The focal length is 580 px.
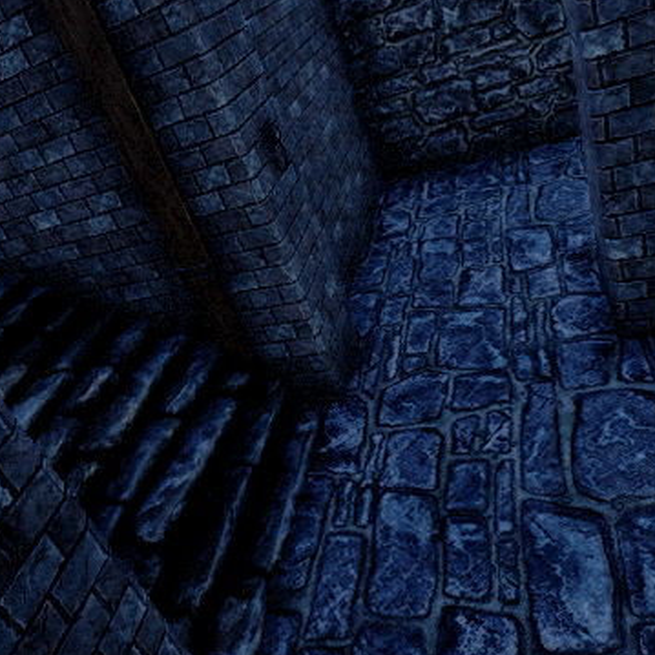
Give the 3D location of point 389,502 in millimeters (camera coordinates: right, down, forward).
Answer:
(407, 1255, 4430)

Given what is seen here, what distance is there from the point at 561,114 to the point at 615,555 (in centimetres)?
655

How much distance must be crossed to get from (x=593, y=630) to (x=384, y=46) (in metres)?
7.42

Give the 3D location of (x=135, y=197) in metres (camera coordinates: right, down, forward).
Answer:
(-1.68, -1.13, 4.82)

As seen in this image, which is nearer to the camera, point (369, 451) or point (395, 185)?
point (369, 451)

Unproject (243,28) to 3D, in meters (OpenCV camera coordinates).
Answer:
(-0.68, -2.36, 4.43)

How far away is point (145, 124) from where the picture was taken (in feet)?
13.5

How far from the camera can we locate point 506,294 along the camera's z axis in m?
6.09

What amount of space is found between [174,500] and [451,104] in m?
6.92

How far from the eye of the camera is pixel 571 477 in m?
4.21

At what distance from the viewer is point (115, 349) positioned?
17.3 ft

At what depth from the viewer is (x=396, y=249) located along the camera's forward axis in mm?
7571

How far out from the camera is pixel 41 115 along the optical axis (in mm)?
4505

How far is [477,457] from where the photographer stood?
4555mm

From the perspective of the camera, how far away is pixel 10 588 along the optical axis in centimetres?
196

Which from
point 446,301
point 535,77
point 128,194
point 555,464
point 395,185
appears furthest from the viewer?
point 395,185

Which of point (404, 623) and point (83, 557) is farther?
point (404, 623)

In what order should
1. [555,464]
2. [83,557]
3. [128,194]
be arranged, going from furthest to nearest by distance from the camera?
1. [128,194]
2. [555,464]
3. [83,557]

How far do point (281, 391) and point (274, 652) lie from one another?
2183 millimetres

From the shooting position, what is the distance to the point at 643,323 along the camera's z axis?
16.4 ft

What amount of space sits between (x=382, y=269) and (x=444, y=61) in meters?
3.30

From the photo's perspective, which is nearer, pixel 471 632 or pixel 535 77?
pixel 471 632

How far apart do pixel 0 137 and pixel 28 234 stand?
98cm
